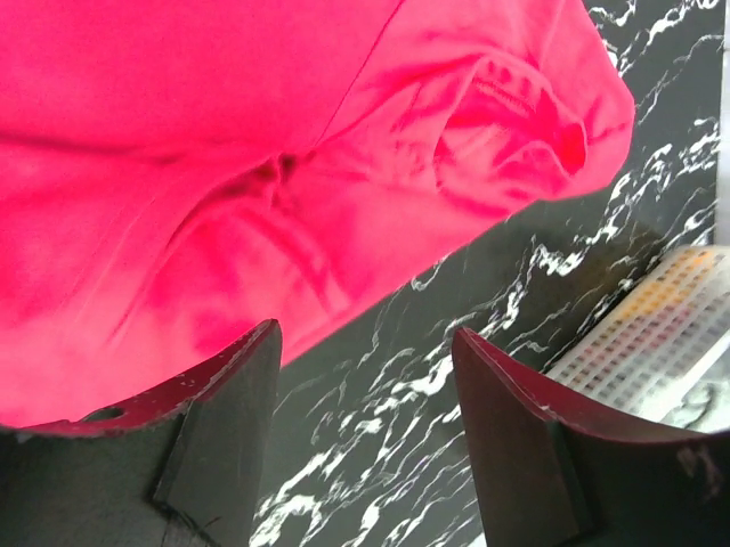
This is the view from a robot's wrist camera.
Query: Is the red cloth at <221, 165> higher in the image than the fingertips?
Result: yes
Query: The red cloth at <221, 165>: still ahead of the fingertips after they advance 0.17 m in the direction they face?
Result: no
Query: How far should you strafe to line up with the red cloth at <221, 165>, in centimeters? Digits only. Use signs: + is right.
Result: -6.0
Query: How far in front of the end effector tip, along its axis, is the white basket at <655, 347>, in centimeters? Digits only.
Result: 11.1
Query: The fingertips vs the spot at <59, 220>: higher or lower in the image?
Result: lower
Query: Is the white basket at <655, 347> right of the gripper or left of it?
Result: right
